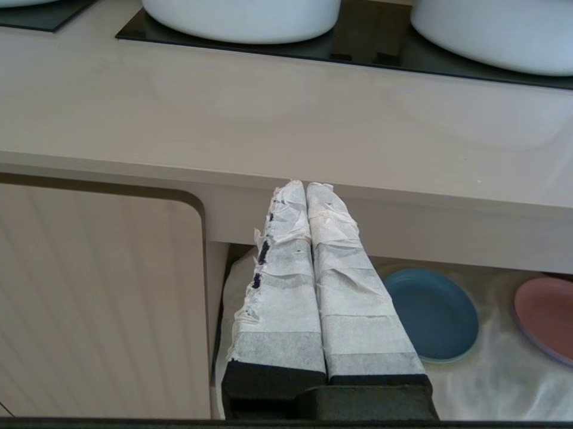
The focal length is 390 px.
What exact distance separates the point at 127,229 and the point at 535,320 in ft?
2.584

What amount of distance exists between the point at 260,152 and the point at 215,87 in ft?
0.443

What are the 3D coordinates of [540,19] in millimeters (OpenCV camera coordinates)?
(343, -264, 538)

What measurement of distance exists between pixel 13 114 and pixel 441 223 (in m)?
0.434

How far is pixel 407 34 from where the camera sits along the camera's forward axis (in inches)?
25.83

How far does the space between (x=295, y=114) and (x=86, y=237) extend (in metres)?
0.257

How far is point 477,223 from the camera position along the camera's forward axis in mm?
392

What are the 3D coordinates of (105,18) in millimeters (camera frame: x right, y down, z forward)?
(-267, -290, 563)

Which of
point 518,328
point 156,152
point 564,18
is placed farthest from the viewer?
point 518,328

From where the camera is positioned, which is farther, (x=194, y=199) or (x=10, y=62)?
(x=10, y=62)

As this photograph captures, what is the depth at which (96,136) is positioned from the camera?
359mm

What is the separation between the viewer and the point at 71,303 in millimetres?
465

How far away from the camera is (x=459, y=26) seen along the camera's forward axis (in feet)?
1.938

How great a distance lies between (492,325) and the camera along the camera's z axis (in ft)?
2.525

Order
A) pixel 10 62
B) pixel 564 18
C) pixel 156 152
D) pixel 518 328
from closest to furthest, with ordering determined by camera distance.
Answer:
pixel 156 152
pixel 10 62
pixel 564 18
pixel 518 328

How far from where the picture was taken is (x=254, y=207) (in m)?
0.374

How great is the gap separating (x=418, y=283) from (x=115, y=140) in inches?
26.23

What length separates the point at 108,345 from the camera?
53.5 centimetres

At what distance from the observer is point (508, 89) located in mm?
550

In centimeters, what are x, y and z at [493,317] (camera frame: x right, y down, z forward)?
(41.2, 20.6, 78.2)

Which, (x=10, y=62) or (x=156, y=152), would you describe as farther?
(x=10, y=62)

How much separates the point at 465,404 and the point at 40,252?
732 mm

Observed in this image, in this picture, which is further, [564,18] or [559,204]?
[564,18]
